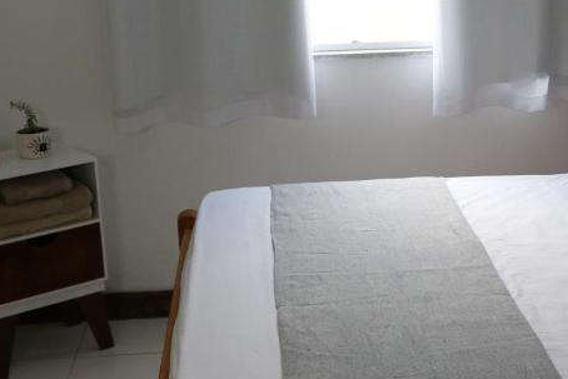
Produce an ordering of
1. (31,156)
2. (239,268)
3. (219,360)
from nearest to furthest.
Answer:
(219,360) → (239,268) → (31,156)

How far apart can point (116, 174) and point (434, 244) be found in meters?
1.39

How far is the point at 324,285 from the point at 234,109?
48.2 inches

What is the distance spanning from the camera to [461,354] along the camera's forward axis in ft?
6.95

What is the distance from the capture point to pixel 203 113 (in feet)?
11.7

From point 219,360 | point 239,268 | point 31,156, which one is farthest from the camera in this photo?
point 31,156

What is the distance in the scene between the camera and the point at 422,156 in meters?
3.73

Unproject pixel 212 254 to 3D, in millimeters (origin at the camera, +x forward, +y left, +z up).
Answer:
(2702, 176, -161)

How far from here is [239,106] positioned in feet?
11.7

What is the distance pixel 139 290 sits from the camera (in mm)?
3830

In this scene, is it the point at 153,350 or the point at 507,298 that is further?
the point at 153,350

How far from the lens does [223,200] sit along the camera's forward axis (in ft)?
10.1

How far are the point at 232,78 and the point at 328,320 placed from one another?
143 cm

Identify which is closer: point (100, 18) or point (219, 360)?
point (219, 360)

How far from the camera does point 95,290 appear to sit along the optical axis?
138 inches

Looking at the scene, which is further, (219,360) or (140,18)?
(140,18)

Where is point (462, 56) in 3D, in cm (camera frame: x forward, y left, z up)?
(351, -59, 44)

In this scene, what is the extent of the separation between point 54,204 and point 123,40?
554 millimetres

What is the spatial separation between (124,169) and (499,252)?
1510 mm

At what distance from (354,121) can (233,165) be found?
1.44 feet

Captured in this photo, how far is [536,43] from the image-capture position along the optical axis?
352 centimetres

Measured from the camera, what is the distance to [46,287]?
11.2 ft

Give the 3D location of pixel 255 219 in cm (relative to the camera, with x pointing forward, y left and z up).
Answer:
(292, 7, -8)
